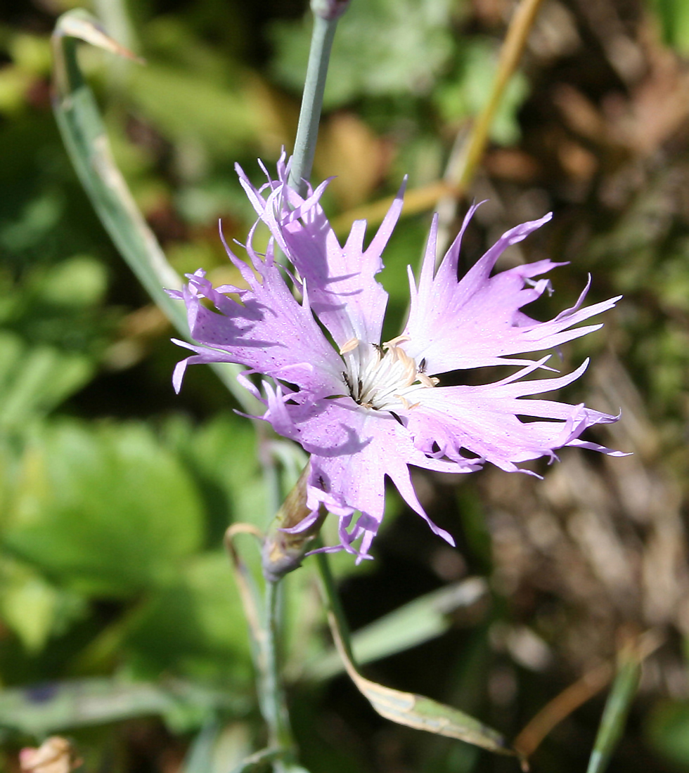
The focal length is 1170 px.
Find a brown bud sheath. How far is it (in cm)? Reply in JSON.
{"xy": [285, 542], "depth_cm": 9.0}
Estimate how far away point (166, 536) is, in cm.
15.0
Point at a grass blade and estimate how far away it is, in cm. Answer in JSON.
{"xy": [399, 698], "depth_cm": 9.9}
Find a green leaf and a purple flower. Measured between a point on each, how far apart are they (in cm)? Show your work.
Green leaf: at (110, 178), depth: about 11.9 cm
Purple flower: at (396, 375), depth: about 10.0 cm
Offset across the image: about 3.5 cm
Depth offset = 11.9 - 10.0 = 1.9 cm
Distance = sqrt(offset across the image^2 + depth offset^2) = sqrt(3.5^2 + 1.9^2) = 4.0 cm
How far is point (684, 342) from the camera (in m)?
0.153
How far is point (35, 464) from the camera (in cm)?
15.0
